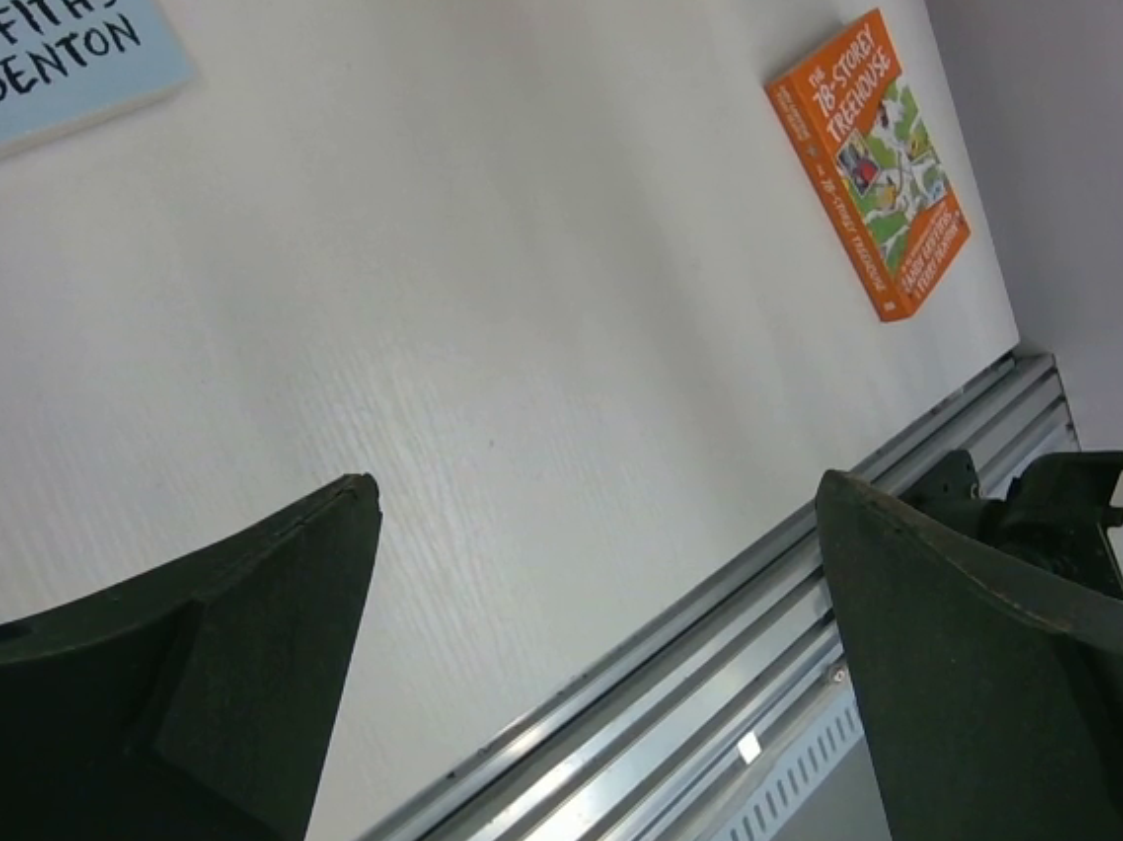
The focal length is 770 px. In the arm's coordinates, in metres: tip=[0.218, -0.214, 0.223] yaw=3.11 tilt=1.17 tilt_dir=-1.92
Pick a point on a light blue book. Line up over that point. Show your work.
Light blue book: at (64, 46)
Going straight down, the gripper lands at: (292, 520)
Error right in the picture: about -0.098 m
Error up in the picture: about 0.156 m
Picture right, in the arm's axes = (cos(yaw), sin(yaw)) = (cos(3.11), sin(3.11)) = (-1.000, 0.032)
Picture up, in the arm's axes = (-sin(yaw), cos(yaw)) = (-0.032, -1.000)
Move = error right * picture right + error up * picture up = -0.098 * (-1.000, 0.032) + 0.156 * (-0.032, -1.000) = (0.093, -0.159) m
Target = tip + move = (0.218, -0.214) + (0.093, -0.159) = (0.311, -0.373) m
Distance to move = sqrt(0.093^2 + (-0.159)^2) = 0.184 m
Lined up before moving (within 0.02 m)? 0.184 >= 0.02, so no
